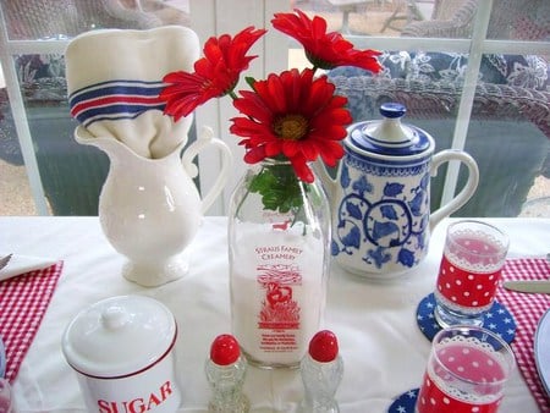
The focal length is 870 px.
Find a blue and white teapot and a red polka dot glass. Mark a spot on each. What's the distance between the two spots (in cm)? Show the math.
Blue and white teapot: pixel (388, 196), depth ≈ 95.9 cm
Red polka dot glass: pixel (469, 273), depth ≈ 91.9 cm
Offset across the image ≈ 11.5 cm
Depth offset = 95.9 - 91.9 = 4.0 cm
Total distance = √(offset across the image² + depth offset²) = √(11.5² + 4.0²) = 12.2 cm
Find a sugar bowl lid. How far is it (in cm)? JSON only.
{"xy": [119, 336], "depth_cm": 79.6}
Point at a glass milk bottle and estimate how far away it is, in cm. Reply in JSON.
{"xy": [278, 263], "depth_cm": 86.7}
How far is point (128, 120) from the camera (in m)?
0.923
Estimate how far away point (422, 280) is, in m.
1.037
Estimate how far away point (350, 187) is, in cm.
97.9
